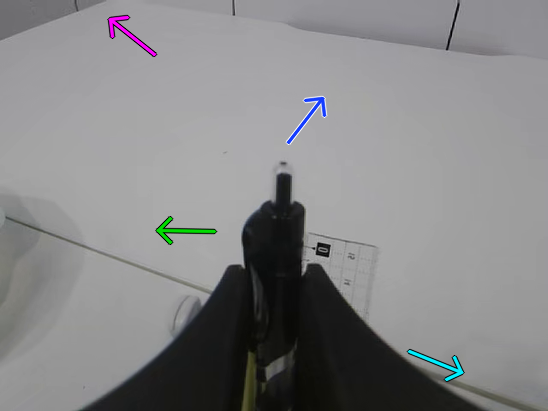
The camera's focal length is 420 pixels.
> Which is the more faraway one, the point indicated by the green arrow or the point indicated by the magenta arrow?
the point indicated by the magenta arrow
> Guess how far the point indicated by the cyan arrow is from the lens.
10.3 inches
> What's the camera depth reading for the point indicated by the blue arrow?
21.5 inches
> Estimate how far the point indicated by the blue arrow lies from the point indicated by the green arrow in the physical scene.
11.4 inches
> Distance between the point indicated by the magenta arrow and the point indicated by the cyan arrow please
32.3 inches
